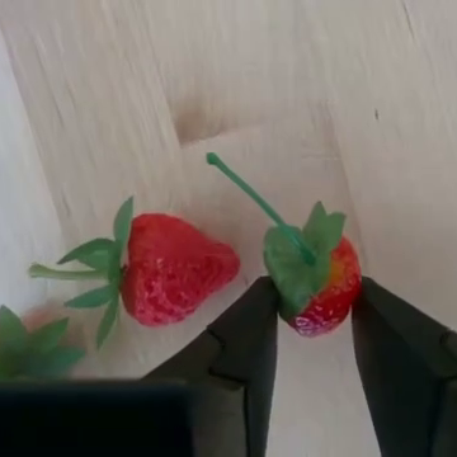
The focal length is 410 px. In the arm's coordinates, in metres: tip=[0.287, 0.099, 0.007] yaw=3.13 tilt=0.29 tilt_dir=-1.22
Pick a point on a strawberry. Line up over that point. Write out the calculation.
Strawberry: pixel (312, 282)
Spot straight below the gripper: (318, 296)
Error right in the image ~ -0.001 m
Error up in the image ~ 0.007 m
Image right, in the arm's axes = (cos(yaw), sin(yaw)) = (cos(3.13), sin(3.13)) = (-1.000, 0.012)
Image up, in the arm's axes = (-sin(yaw), cos(yaw)) = (-0.012, -1.000)
Move = error right * image right + error up * image up = -0.001 * (-1.000, 0.012) + 0.007 * (-0.012, -1.000) = (0.001, -0.007) m
Target = tip + move = (0.287, 0.099) + (0.001, -0.007) = (0.288, 0.092) m
Distance to move = sqrt(0.001**2 + (-0.007)**2) = 0.007 m
Lined up before moving (within 0.02 m)? 0.007 < 0.02, so yes
